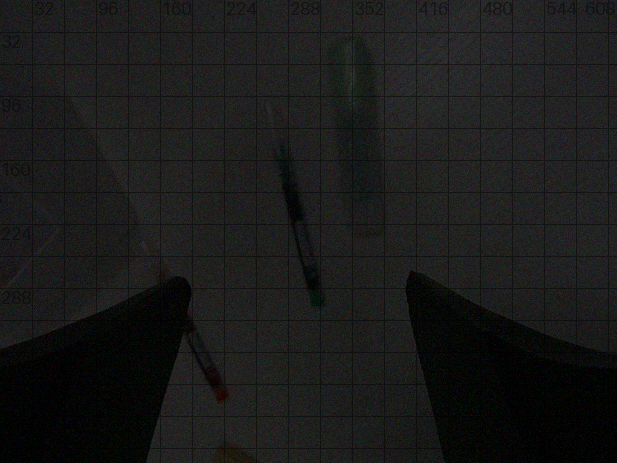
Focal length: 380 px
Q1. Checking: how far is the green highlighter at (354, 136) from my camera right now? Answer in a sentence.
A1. I'd say 9.1 in.

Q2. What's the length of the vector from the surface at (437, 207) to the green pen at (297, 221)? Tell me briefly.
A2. Somewhere around 3.5 in.

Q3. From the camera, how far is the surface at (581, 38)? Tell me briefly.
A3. Somewhere near 7.7 in.

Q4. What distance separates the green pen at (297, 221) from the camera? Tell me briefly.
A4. About 10.1 in.

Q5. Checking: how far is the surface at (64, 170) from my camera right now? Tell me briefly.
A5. Approximately 11.0 in.

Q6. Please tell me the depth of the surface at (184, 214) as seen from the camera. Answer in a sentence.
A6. It's roughly 11.8 in from the lens.

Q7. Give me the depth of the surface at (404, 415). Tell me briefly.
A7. Looks like 9.8 in.

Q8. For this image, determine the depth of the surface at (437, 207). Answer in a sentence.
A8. It's about 9.0 in away.

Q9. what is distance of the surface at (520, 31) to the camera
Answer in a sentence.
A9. The surface at (520, 31) sits about 8.1 in away.

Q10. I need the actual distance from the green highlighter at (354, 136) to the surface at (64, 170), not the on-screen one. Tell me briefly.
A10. 8.4 in or so.

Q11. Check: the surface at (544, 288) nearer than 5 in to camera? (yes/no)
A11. No.

